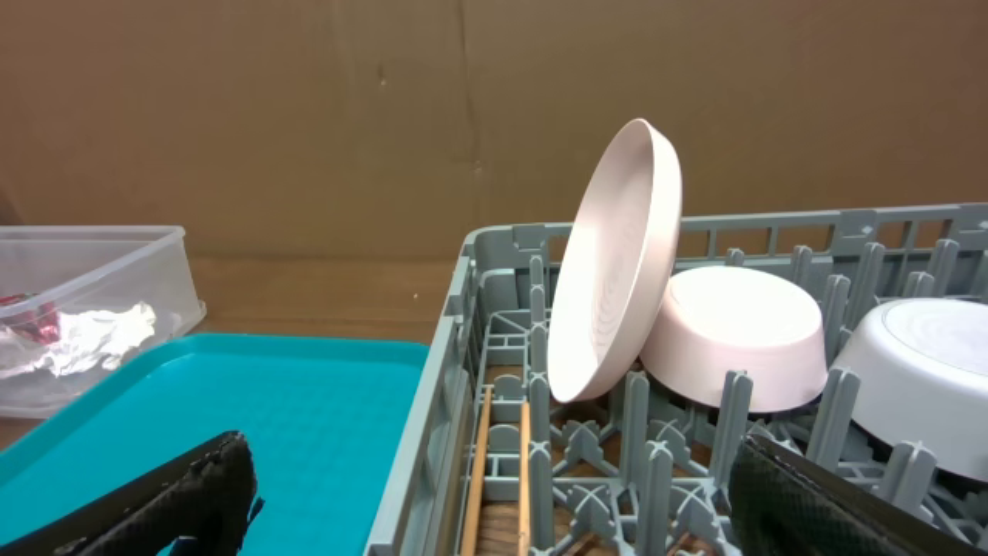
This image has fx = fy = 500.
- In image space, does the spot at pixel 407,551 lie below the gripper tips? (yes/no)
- Yes.
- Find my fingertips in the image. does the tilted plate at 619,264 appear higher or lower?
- Higher.
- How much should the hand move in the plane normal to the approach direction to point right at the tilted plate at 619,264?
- Right: 88 millimetres, down: 65 millimetres.
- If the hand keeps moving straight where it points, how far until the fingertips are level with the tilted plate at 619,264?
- 246 millimetres.
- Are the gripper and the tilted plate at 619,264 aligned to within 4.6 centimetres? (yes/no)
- No.
